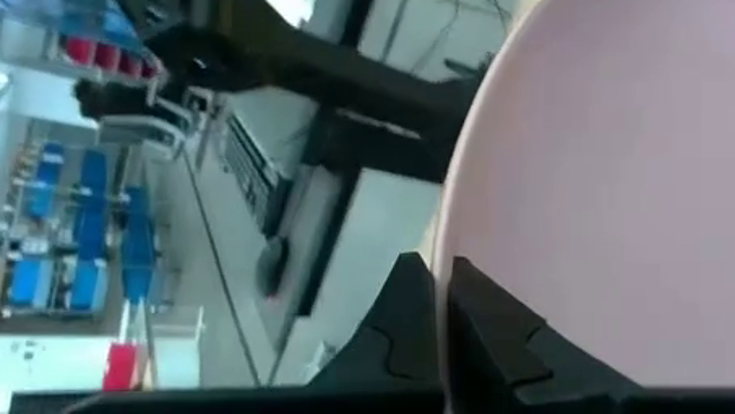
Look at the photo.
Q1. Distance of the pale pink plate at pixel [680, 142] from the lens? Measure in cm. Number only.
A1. 13.3

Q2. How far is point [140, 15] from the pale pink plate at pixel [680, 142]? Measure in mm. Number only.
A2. 311

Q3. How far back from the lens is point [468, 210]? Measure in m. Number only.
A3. 0.109

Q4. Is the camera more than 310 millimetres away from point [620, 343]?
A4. No.

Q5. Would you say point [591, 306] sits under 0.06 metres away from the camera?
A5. No.

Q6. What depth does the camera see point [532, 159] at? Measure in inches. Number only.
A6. 4.7

